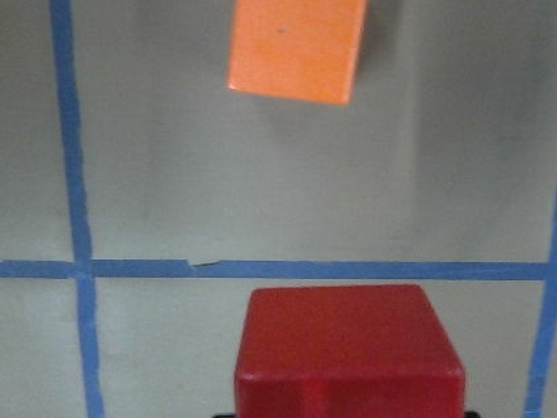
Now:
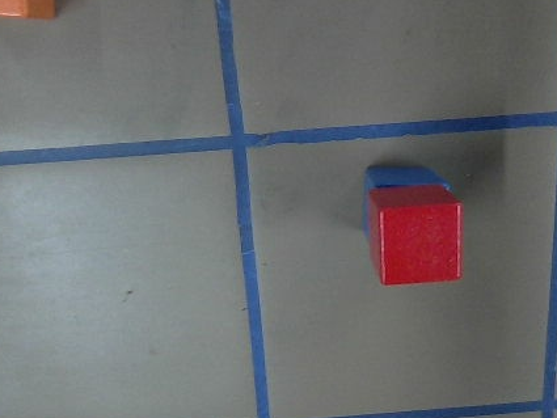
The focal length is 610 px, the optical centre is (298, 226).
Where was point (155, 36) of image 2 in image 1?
[476, 125]
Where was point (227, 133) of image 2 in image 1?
[544, 259]
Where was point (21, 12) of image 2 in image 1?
[339, 99]
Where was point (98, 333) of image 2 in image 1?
out of view
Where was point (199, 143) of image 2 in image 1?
[503, 270]
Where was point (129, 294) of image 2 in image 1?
out of view
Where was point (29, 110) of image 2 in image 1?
[281, 210]
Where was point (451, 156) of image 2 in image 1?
out of view
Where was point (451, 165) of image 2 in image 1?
out of view
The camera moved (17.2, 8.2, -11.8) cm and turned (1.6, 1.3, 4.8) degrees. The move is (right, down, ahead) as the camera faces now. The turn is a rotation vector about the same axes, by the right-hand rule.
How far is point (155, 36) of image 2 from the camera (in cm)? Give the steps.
Same point in image 1: (476, 125)
Lens distortion: small
Without the rotation = (476, 125) rotated by (-1.6, -1.3, -4.8) degrees = (452, 129)
Parallax in x = 452 − 155 = 297 px
Pixels from centre = 452 − 298 = 154 px
Depth = (focal length × move right − pixels from centre × move ahead) ÷ parallax = (610 × 17.2 − 154 × (-11.8)) ÷ 297 = (10492 − (-1817.2)) ÷ 297 = 12309.2 ÷ 297 = 41.4 cm
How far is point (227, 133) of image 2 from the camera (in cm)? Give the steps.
Same point in image 1: (544, 259)
Lens distortion: small
Without the rotation = (544, 259) rotated by (-1.6, -1.3, -4.8) degrees = (531, 256)
Parallax in x = 531 − 227 = 304 px
Pixels from centre = 531 − 298 = 233 px
Depth = (focal length × move right − pixels from centre × move ahead) ÷ parallax = (610 × 17.2 − 233 × (-11.8)) ÷ 304 = (10492 − (-2749.4)) ÷ 304 = 13241.4 ÷ 304 = 43.6 cm
